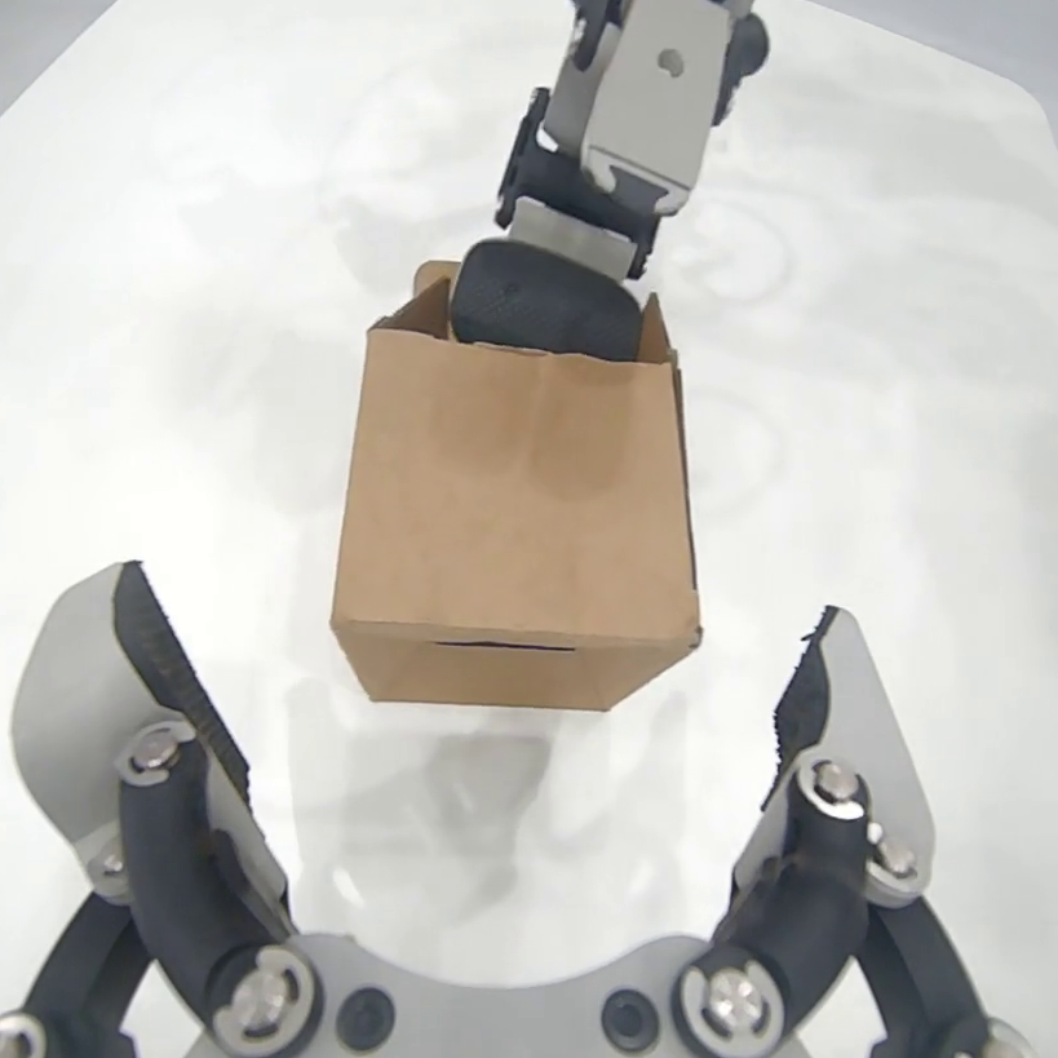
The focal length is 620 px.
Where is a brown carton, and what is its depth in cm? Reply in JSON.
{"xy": [518, 538], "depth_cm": 13.7}
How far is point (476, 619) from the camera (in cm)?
12.9
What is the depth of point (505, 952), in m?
0.177
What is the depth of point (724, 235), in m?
0.306
